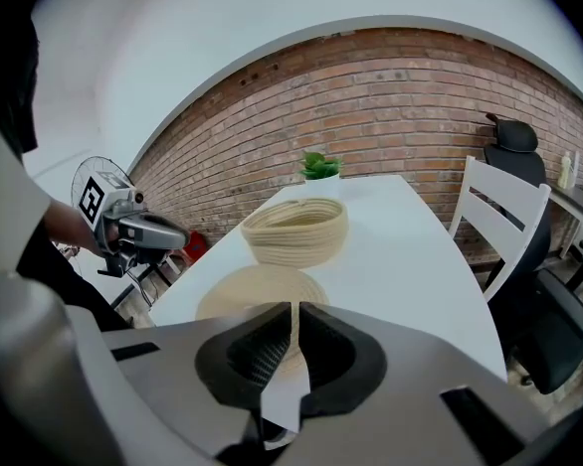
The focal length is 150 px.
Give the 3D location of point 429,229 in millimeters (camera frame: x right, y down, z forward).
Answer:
(294, -7, 254)

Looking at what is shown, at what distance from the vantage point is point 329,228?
232mm

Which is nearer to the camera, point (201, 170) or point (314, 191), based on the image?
point (314, 191)

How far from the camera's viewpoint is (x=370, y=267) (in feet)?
0.756

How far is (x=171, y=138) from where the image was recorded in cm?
92.9

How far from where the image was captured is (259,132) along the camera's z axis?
28.67 inches

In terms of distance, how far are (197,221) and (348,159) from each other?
1.429 metres

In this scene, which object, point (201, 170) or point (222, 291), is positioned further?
point (201, 170)

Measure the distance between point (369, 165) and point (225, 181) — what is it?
91.4 centimetres

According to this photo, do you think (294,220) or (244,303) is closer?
(244,303)

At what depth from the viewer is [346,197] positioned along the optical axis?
19.85 inches

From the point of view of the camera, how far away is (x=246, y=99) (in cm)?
63.9

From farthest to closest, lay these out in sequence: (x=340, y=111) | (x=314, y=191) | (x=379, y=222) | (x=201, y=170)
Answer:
(x=201, y=170)
(x=340, y=111)
(x=314, y=191)
(x=379, y=222)

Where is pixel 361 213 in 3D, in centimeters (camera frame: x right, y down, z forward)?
(19.3, -5.4, 38.8)

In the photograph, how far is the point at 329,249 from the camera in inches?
10.11

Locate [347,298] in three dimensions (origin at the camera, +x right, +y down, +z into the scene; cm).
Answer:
(8.0, 9.4, 19.8)

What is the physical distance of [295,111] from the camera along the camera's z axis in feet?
2.013

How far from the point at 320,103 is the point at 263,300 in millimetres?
801

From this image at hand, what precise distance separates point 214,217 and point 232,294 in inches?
46.20

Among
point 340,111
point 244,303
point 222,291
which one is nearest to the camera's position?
point 244,303

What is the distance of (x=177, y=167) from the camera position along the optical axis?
1077mm

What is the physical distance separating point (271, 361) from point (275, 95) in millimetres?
927

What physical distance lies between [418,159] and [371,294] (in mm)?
734
